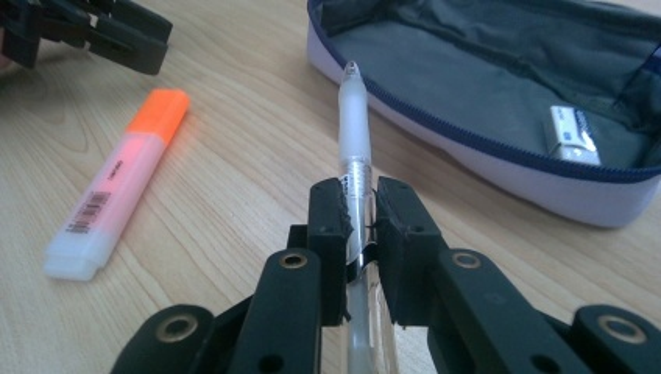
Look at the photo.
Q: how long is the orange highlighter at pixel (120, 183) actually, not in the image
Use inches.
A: 5 inches
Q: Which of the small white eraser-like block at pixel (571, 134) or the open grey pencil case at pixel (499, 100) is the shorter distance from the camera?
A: The small white eraser-like block
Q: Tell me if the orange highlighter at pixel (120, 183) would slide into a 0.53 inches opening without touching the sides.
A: No
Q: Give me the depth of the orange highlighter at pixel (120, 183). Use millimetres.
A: 167 millimetres
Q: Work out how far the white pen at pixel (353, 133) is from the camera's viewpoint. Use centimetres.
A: 11 centimetres
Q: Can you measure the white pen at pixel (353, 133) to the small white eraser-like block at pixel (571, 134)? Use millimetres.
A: 136 millimetres
